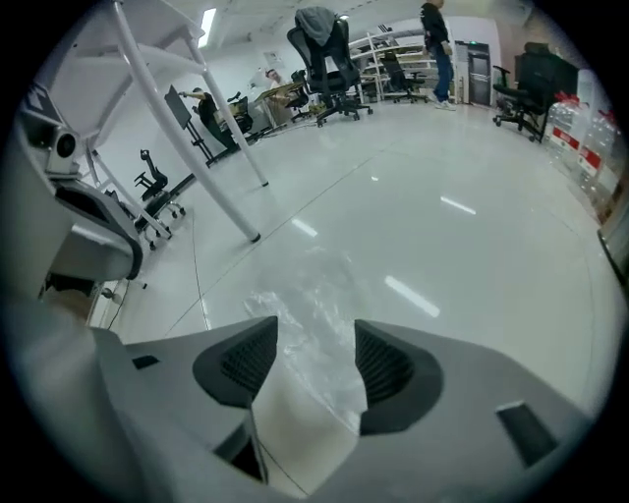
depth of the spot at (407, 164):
38.2 centimetres
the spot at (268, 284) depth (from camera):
26.3 centimetres
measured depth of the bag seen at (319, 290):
22.8 centimetres
